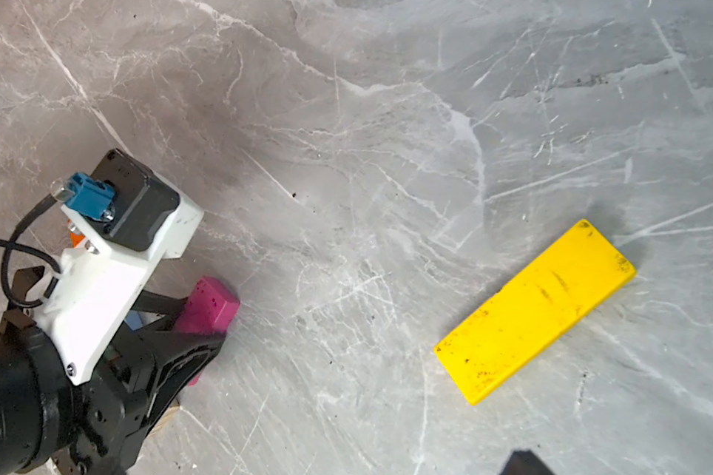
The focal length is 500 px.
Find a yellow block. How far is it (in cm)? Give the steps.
Position in the image: (583, 269)
Edges: (451, 375), (611, 245)
Size in the image = sqrt((611 - 451)^2 + (375 - 245)^2) = 206 px
True size ≈ 8.9 cm
Distance from the camera = focal length * true size / size in the image = 500 * 8.9 / 206 = 21.6 cm
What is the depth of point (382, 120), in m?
0.30
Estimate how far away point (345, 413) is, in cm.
27.1
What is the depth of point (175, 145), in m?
0.39
